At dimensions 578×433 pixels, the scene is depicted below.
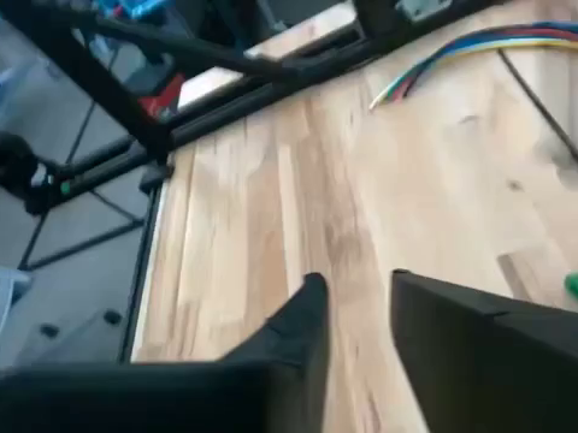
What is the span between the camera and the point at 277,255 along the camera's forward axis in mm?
394

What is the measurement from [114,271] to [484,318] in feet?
6.708

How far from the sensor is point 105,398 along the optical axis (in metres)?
0.037

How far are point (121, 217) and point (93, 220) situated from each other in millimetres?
232

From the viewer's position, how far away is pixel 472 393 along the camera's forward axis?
6.4cm

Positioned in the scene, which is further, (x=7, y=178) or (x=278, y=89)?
(x=7, y=178)

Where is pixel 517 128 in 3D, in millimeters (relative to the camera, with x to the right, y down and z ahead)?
(211, -82, 342)

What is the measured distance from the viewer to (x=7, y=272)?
1368mm

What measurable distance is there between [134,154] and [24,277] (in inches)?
41.58

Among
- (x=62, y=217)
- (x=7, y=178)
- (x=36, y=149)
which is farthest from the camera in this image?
(x=36, y=149)

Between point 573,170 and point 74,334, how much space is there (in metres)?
1.974

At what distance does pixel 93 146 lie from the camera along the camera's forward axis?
2717 mm

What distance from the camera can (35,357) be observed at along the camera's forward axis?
1.819 m

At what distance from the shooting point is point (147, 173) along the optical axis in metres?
0.590

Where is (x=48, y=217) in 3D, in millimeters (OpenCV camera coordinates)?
(-1475, 4, 2518)

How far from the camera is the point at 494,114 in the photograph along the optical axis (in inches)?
14.24

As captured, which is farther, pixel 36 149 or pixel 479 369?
pixel 36 149

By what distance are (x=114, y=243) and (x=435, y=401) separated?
215.0 centimetres

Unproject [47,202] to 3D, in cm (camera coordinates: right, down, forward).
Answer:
(-39.4, -2.3, 67.0)

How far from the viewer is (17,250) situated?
2457 mm

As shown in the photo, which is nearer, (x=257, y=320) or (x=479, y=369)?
(x=479, y=369)

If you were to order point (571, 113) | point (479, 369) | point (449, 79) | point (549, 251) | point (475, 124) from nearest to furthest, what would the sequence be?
1. point (479, 369)
2. point (549, 251)
3. point (571, 113)
4. point (475, 124)
5. point (449, 79)

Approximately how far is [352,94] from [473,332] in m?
0.457
